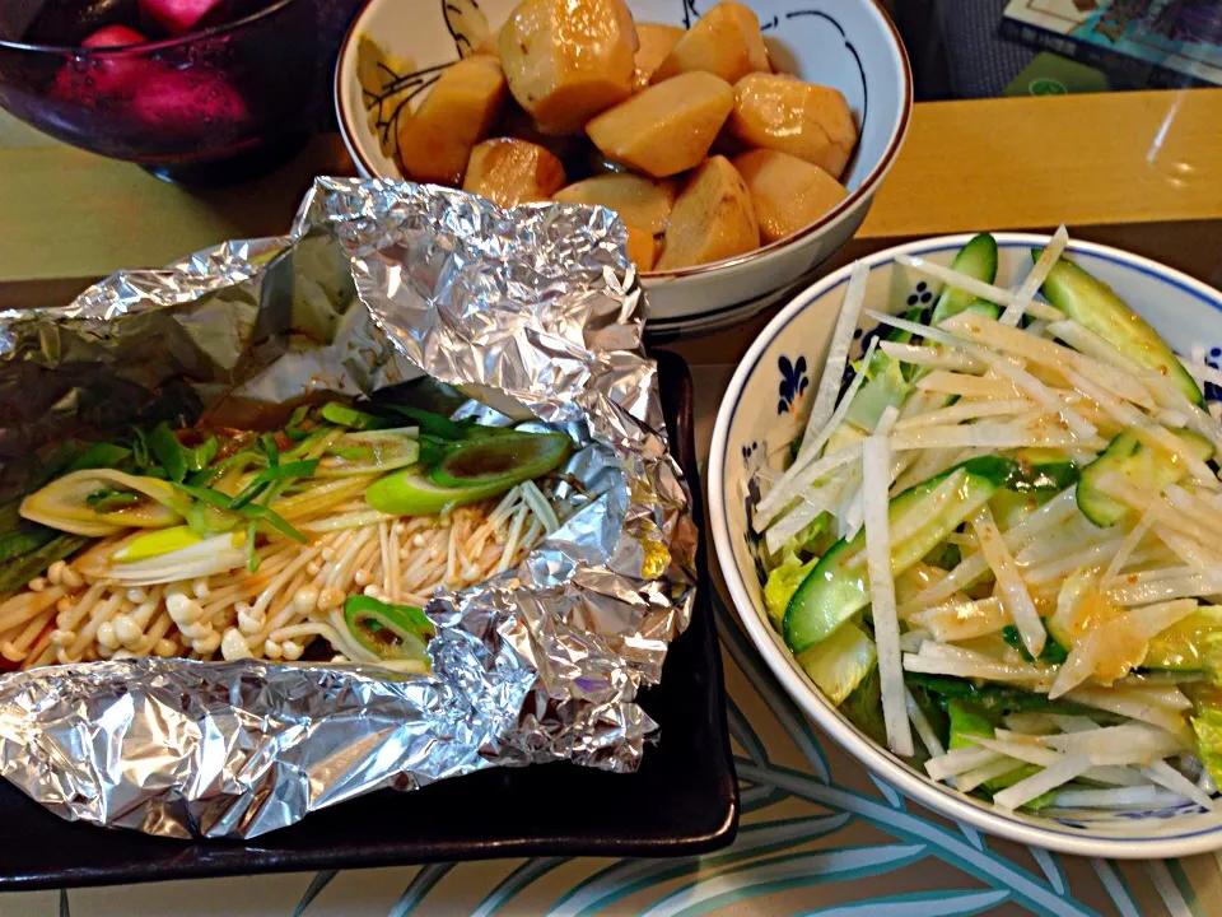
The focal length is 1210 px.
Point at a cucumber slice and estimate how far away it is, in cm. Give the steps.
Location: (849, 558)
Opposite edges: (786, 632), (1004, 459)
Apparent size = √((1004 − 786)² + (632 − 459)²) = 278 px
Physical size ≈ 6.8 cm
Depth = focal length × physical size ÷ apparent size = 1210 × 6.8 ÷ 278 = 29.6 cm
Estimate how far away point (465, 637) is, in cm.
29.0
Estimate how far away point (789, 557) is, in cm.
31.9
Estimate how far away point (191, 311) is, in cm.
33.9
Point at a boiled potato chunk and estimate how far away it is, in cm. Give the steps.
Location: (665, 124)
Opposite edges: (600, 149), (733, 96)
Apparent size = √((733 − 600)² + (149 − 96)²) = 143 px
Physical size ≈ 4.2 cm
Depth = focal length × physical size ÷ apparent size = 1210 × 4.2 ÷ 143 = 35.5 cm
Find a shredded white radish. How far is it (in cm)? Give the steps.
Location: (885, 591)
Opposite edges: (872, 436), (900, 754)
Apparent size = √((900 − 872)² + (754 − 436)²) = 319 px
Physical size ≈ 7.7 cm
Depth = focal length × physical size ÷ apparent size = 1210 × 7.7 ÷ 319 = 29.2 cm
